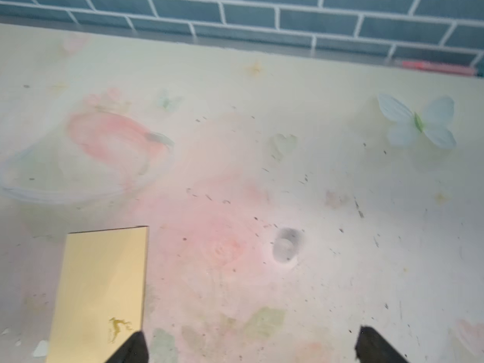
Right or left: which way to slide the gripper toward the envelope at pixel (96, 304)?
left
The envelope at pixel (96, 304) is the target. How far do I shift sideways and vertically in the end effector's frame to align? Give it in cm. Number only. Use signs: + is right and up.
-18.4, -16.8
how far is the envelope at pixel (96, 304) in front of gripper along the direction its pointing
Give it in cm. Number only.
16.9
